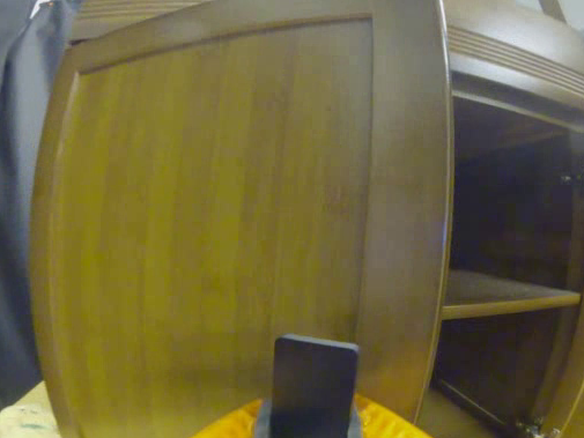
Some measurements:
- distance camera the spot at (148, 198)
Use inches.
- about 6.0 in
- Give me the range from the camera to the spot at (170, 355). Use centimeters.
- about 14.9 cm
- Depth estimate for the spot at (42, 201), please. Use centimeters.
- about 17.4 cm
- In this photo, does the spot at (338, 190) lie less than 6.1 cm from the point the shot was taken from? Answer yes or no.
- no
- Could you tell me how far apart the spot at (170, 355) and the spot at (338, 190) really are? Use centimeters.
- about 10.9 cm
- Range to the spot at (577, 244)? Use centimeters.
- about 19.8 cm
